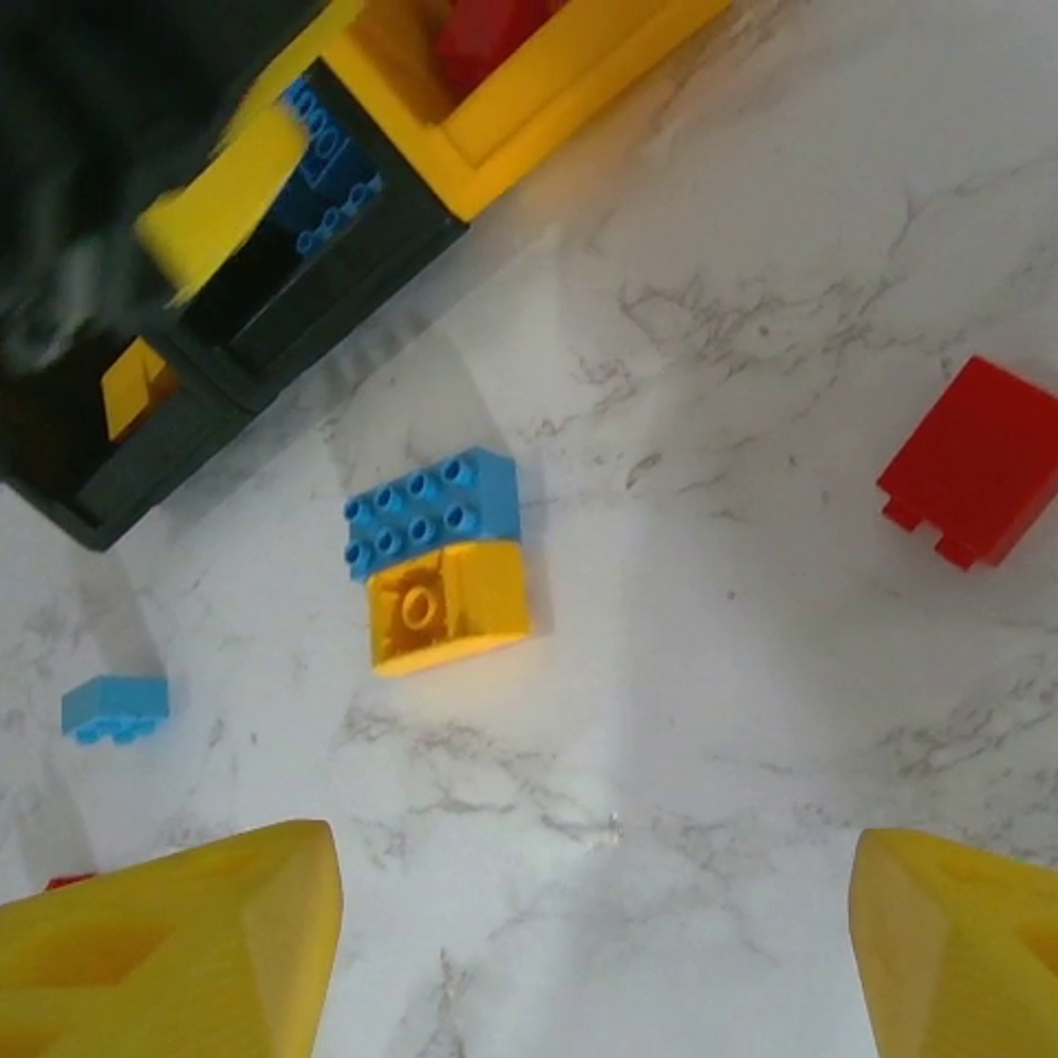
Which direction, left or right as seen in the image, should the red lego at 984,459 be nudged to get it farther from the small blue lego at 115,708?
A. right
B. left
A
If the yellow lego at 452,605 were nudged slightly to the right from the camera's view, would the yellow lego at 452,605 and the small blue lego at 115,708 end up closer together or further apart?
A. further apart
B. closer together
A
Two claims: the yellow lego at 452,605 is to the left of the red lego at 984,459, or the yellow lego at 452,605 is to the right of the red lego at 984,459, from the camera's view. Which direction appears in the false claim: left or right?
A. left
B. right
B
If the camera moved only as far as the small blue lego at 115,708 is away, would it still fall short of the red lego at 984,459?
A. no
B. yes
A
